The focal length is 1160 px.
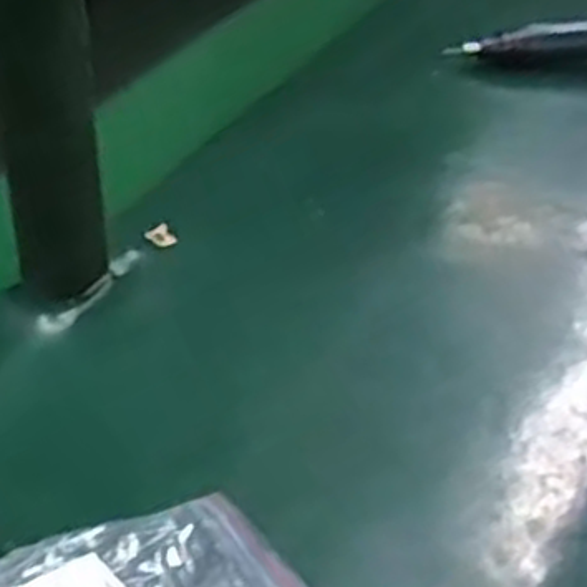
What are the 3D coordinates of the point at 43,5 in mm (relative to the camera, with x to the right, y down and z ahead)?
(-137, -159, 630)

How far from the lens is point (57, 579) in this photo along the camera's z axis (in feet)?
1.70

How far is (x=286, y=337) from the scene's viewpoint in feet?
2.39

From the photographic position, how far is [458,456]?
66.3 cm

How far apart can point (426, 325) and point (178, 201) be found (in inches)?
8.09

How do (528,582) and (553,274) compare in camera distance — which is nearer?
(528,582)

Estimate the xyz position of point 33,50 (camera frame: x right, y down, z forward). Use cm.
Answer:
(-14.7, -13.8, 64.8)

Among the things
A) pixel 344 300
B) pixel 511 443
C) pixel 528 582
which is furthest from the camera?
pixel 344 300

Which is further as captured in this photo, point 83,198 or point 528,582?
point 83,198

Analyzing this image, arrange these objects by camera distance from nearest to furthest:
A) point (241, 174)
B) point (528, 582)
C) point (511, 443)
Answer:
point (528, 582) → point (511, 443) → point (241, 174)

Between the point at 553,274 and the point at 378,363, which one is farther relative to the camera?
the point at 553,274

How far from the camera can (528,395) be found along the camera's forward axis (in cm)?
68.9

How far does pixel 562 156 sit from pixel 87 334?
0.47 metres

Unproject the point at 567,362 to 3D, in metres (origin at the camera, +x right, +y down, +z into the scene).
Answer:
(0.163, 0.041, 0.711)

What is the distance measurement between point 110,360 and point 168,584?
0.20 metres

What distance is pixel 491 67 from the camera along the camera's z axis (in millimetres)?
1021

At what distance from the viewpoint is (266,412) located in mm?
686

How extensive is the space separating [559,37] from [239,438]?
52.4cm

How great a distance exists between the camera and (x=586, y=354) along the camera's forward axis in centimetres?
71.9

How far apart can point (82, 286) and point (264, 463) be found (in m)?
0.17

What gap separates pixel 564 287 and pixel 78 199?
1.048 ft

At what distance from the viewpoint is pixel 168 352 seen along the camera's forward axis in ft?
2.30

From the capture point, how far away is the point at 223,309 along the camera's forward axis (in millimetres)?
730
